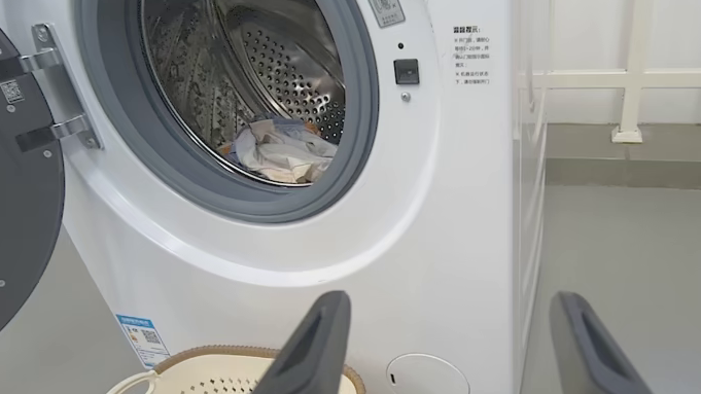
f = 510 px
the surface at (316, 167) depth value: 641 mm
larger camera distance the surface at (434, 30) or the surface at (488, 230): the surface at (488, 230)
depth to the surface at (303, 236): 573 mm
